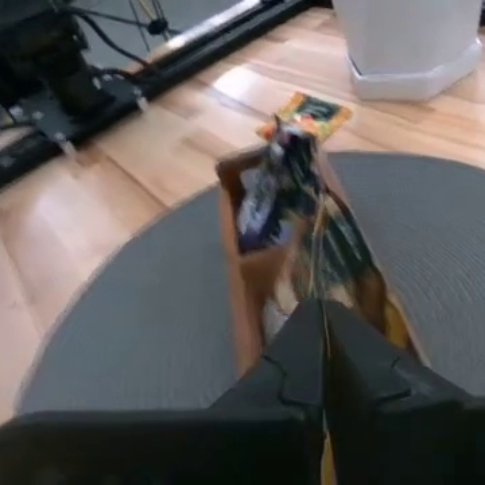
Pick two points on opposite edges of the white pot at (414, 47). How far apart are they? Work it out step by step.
Physical size ≈ 12.1 cm
Edges: (348, 49), (480, 49)
Size in pixels = 480 − 348 = 132 px
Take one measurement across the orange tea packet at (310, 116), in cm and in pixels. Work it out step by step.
Physical size ≈ 7.8 cm
Edges: (274, 116), (349, 118)
Size in pixels = √((349 − 274)² + (118 − 116)²) = 75 px
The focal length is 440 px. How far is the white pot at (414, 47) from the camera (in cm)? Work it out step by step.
Distance from the camera = focal length × physical size ÷ size in pixels = 440 × 12.1 ÷ 132 = 40.3 cm
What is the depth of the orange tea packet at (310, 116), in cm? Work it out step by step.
Distance from the camera = focal length × physical size ÷ size in pixels = 440 × 7.8 ÷ 75 = 45.8 cm
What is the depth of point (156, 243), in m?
0.360
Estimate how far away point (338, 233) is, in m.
0.204
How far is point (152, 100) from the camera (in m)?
0.573
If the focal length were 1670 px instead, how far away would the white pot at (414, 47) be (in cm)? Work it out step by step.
Distance from the camera = focal length × physical size ÷ size in pixels = 1670 × 12.1 ÷ 132 = 153.1 cm
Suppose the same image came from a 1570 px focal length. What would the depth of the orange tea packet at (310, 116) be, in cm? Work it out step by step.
Distance from the camera = focal length × physical size ÷ size in pixels = 1570 × 7.8 ÷ 75 = 163.3 cm
